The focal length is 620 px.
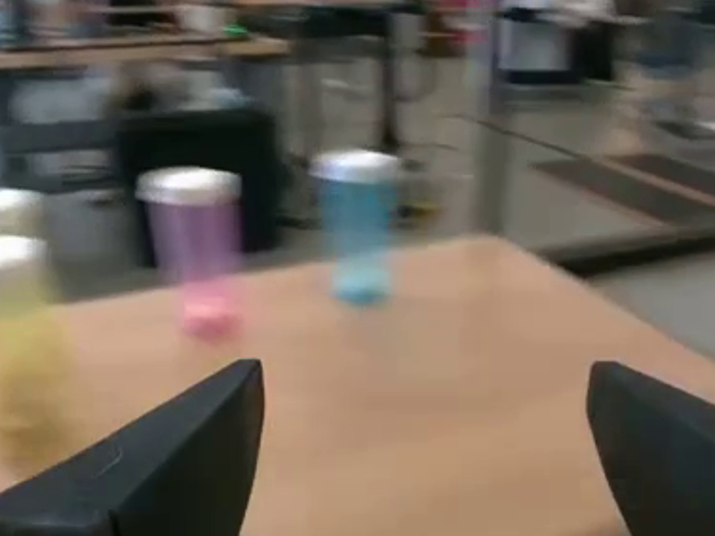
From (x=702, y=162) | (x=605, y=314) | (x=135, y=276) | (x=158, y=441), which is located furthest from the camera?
(x=702, y=162)

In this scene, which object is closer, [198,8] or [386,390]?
[386,390]

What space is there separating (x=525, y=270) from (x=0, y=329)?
224 millimetres

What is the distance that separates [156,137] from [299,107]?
0.830m

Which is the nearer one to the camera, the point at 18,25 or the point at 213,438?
the point at 213,438

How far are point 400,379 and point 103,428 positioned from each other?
0.101 m

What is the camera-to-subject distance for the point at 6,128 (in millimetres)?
2438

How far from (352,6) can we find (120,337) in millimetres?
2506

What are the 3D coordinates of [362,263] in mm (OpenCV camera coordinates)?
(2, -2, 268)

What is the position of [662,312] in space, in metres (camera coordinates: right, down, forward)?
(0.181, 0.027, 0.359)

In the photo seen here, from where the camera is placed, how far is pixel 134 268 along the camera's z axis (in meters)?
2.385

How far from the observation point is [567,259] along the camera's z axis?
1.317 feet

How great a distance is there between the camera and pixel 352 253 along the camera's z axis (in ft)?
0.875

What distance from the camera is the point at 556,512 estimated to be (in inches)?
6.39

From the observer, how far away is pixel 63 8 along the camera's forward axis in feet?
8.483

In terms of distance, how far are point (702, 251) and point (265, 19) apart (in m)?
2.378

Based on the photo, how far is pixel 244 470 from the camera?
93mm

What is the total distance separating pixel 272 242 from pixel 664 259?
2.171 m

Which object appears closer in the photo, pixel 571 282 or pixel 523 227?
pixel 571 282

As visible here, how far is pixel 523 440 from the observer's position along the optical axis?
0.188m

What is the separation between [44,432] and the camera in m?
0.190

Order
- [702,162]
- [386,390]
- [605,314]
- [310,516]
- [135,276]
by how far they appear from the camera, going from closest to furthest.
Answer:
1. [310,516]
2. [386,390]
3. [605,314]
4. [135,276]
5. [702,162]

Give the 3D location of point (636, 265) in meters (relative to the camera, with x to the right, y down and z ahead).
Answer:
(0.190, -0.002, 0.415)
